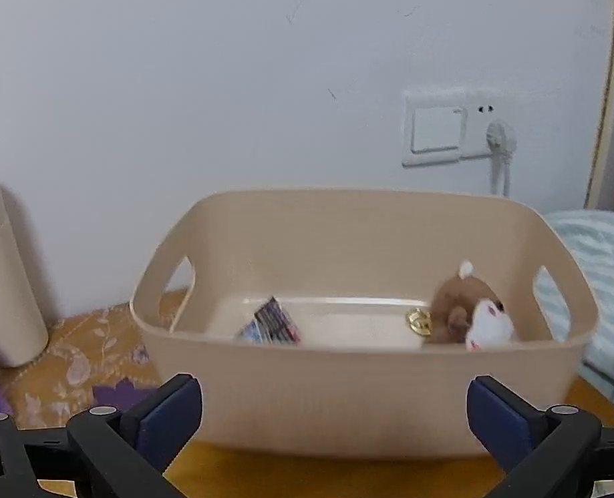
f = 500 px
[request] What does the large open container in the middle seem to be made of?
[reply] It seems to be made of smooth, molded plastic.
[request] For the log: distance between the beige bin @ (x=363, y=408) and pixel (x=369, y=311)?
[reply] 19.4 cm.
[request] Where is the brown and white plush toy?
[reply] It is inside the open container, towards the right.
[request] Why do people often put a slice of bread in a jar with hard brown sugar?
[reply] Moisture from the bread softens the sugar so it is easier to scoop.
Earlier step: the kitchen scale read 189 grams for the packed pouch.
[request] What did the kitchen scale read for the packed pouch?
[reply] The scale read 189 grams.
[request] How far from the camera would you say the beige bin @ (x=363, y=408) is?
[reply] 27.9 cm.
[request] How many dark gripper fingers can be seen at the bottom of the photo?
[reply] Two fingers
